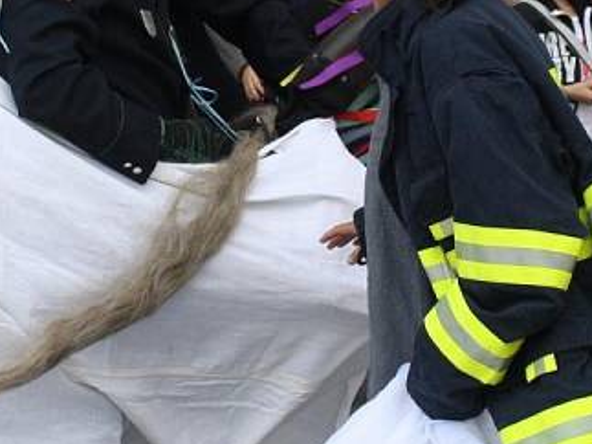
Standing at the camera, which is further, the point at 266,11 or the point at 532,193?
the point at 266,11

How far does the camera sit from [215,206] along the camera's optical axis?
4906mm

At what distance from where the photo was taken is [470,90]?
4.00m

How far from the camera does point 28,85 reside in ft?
15.8

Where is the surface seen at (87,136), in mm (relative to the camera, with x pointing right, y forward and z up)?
(-409, 4841, 167)

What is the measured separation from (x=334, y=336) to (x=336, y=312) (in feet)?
0.25

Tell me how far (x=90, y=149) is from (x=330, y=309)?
1.98 feet

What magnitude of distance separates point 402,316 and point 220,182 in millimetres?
641

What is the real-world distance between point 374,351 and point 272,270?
21.0 inches

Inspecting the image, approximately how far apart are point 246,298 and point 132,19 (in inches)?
25.6

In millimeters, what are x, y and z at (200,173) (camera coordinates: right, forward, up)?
(-191, 4982, 98)

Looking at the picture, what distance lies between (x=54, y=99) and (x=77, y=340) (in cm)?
47

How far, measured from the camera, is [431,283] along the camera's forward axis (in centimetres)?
418

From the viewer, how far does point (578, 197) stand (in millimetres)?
4129

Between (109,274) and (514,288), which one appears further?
(109,274)

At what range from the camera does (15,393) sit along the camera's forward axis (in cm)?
481

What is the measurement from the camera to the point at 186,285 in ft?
16.1

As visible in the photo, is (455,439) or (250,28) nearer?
(455,439)

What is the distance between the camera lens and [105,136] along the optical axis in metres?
4.85

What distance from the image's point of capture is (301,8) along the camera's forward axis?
7050 millimetres

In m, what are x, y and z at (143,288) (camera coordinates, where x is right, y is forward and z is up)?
(-0.29, 4.79, -0.13)
